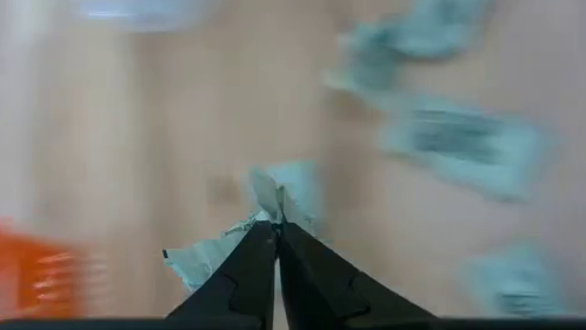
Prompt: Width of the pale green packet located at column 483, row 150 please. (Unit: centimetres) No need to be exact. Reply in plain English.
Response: The physical width of the pale green packet located at column 483, row 150 comes out to 3 centimetres.

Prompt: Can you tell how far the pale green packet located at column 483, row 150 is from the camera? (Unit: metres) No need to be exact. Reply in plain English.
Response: Seen from the camera, the pale green packet located at column 483, row 150 lies at a depth of 0.16 metres.

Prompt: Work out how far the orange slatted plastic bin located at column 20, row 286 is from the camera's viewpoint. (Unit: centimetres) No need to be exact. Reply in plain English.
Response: In this image, the depth of the orange slatted plastic bin located at column 20, row 286 is roughly 19 centimetres.

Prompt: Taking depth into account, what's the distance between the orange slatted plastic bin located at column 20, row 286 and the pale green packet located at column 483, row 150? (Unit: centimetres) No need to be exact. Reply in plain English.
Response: The segment joining the orange slatted plastic bin located at column 20, row 286 and the pale green packet located at column 483, row 150 has a length of 23 centimetres.

